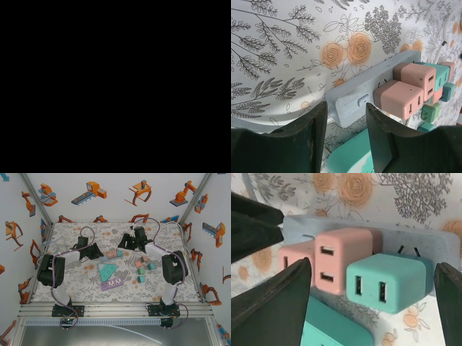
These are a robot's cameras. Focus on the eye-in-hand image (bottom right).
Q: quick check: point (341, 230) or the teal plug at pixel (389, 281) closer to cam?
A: Pretty sure it's the teal plug at pixel (389, 281).
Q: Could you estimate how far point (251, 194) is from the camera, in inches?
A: Estimated at 15.0 in.
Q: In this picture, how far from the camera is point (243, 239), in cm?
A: About 26.4 cm from the camera.
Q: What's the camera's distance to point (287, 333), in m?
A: Point (287, 333) sits about 0.117 m away.
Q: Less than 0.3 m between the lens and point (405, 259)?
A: yes
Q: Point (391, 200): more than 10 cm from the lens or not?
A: yes
